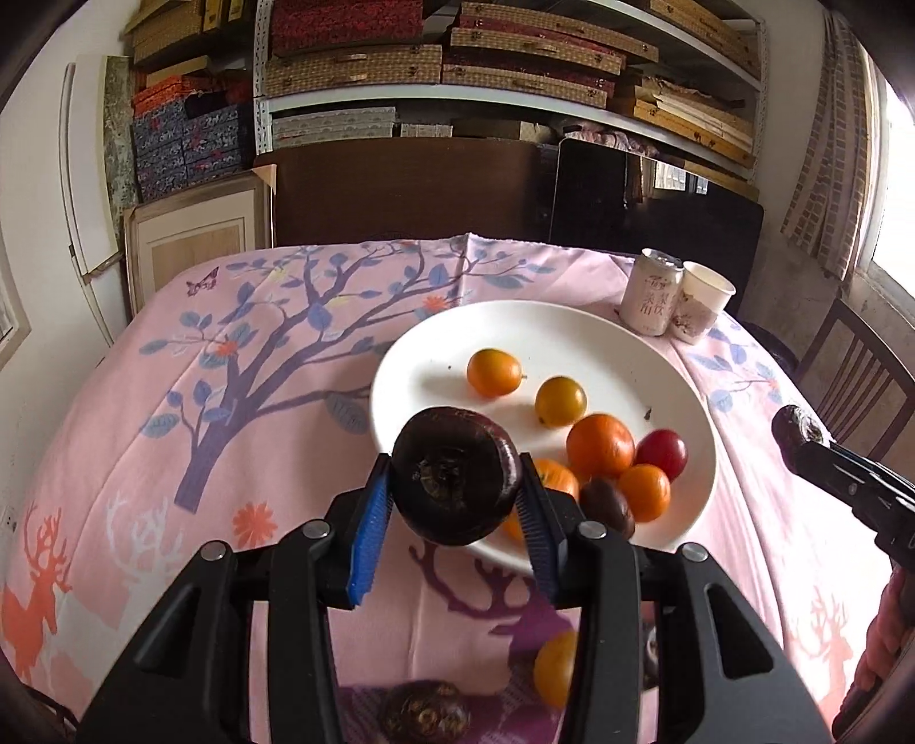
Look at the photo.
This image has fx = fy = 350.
Q1. Between the small red tomato at <662, 448> and the image centre, which has the larger pixel x-coordinate, the centre or the object?
A1. the object

Q2. If you extend the line from the small red tomato at <662, 448> through the dark round fruit at <456, 463> beyond the dark round fruit at <456, 463>, does it keep heading left or right horizontally?
A2. left

Q3. Sweeping across the image from its right edge, which of the dark round fruit at <456, 463> or the orange fruit at <643, 484> would the gripper draw level with first?
A3. the orange fruit

Q4. Moving the orange fruit at <643, 484> the greatest distance sideways to touch a side border, which border, right or left, would it touch?
A4. left

Q5. With focus locked on the orange fruit at <643, 484>, does the dark round fruit at <456, 463> sit behind the focus or in front of the focus?
A5. in front of the focus

Q6. If a depth image from this camera shows near things brighter, would the dark round fruit at <456, 463> appear darker than the orange fruit at <643, 484>?
A6. no

